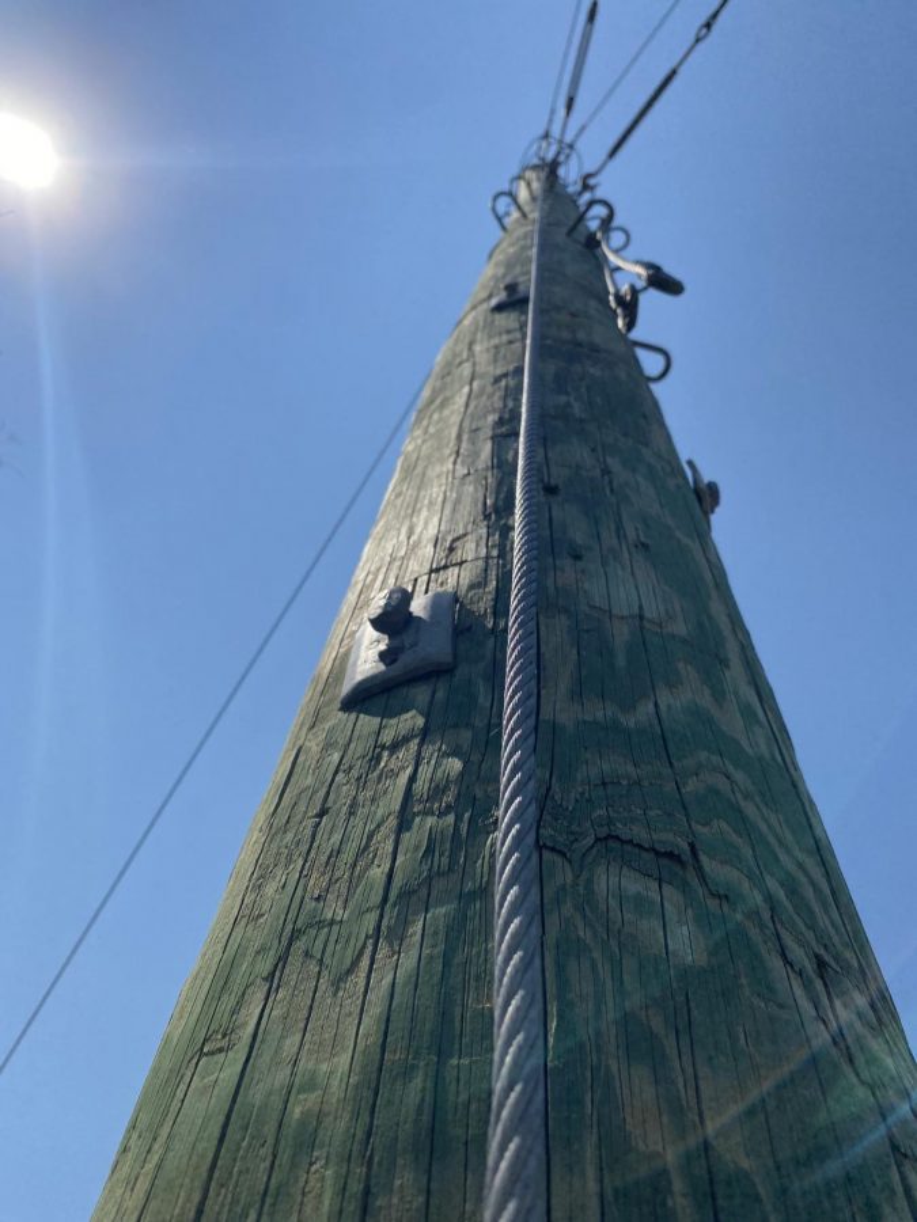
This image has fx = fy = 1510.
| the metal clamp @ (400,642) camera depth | 85.3 cm. |
